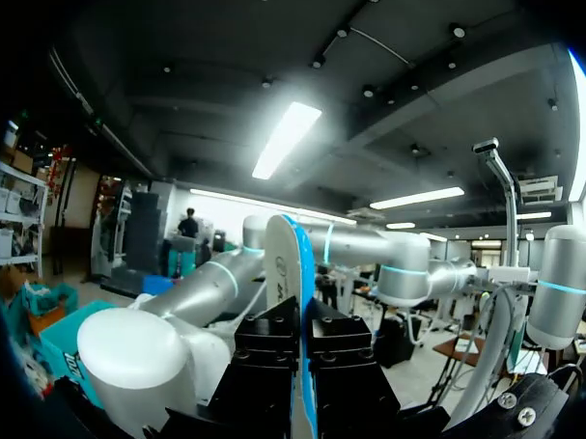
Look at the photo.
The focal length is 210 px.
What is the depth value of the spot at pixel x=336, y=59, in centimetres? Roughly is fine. approx. 166 cm
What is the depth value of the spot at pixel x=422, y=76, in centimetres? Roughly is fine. approx. 139 cm
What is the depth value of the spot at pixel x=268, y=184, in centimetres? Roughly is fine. approx. 570 cm
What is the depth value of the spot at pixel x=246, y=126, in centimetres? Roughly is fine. approx. 334 cm
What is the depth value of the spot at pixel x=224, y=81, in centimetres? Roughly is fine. approx. 215 cm
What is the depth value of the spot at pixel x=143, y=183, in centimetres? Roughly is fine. approx. 467 cm
